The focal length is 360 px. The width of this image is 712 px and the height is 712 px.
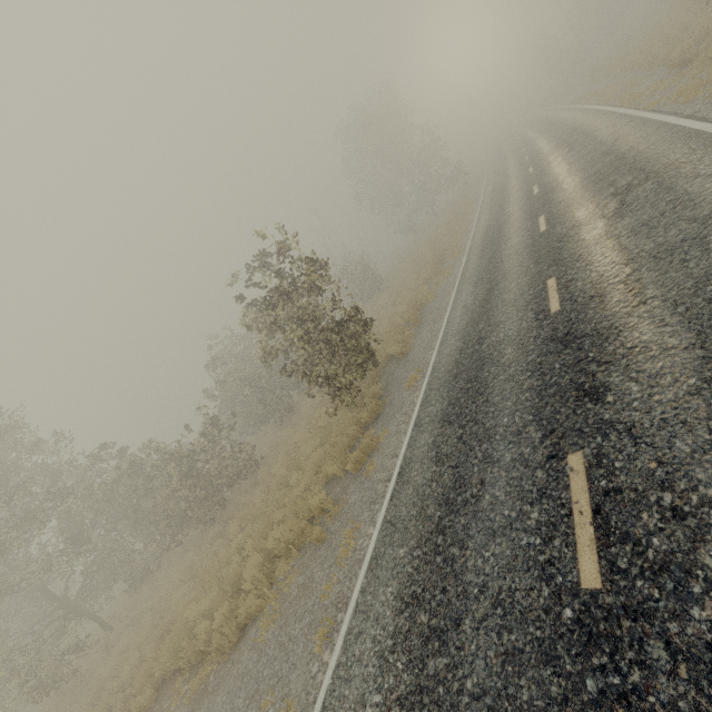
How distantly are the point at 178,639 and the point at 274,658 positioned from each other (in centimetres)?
570

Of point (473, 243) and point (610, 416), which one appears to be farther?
point (473, 243)

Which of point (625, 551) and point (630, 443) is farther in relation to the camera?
point (630, 443)

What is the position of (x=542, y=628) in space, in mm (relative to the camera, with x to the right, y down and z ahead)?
(1650, 2409, 3152)

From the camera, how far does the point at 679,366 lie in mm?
3980

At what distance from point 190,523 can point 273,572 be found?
9.19m

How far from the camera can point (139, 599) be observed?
15695mm

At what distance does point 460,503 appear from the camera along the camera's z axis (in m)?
5.07

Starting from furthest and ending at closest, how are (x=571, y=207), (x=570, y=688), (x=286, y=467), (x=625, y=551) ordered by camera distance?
(x=286, y=467), (x=571, y=207), (x=625, y=551), (x=570, y=688)

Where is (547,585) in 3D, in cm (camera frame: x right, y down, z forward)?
(182, 217, 337)

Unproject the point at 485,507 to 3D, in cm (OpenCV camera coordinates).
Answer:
(169, 198, 464)

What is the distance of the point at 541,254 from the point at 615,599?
8384 mm

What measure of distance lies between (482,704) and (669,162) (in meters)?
10.3

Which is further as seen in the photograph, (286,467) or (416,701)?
(286,467)

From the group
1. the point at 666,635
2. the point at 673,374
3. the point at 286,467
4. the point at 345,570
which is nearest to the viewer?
the point at 666,635

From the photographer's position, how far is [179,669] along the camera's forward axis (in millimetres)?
9180

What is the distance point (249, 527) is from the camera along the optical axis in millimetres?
11719

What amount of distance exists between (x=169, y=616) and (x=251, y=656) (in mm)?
6962

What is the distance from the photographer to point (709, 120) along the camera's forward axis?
795 centimetres

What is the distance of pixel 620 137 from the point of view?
1152cm

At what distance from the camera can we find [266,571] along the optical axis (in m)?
8.71

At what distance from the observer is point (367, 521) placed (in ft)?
23.2
